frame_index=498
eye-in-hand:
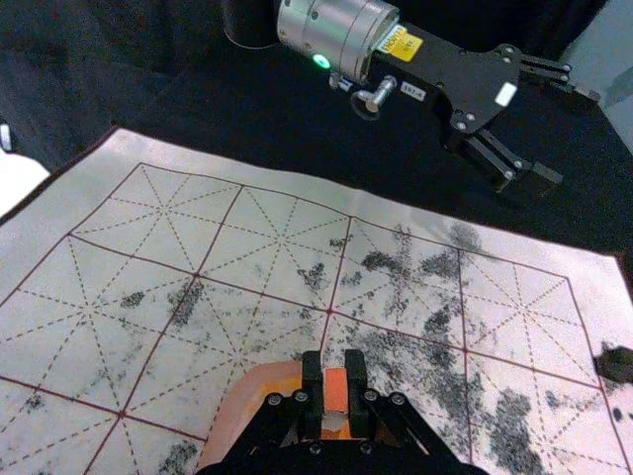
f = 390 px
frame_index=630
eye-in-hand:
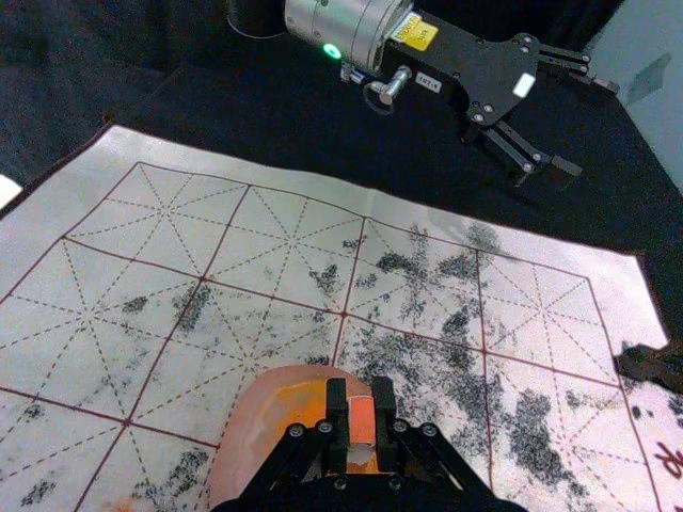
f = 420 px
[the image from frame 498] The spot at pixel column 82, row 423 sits 21 cm from the camera.
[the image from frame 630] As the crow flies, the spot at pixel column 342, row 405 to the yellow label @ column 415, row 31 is 25 cm.
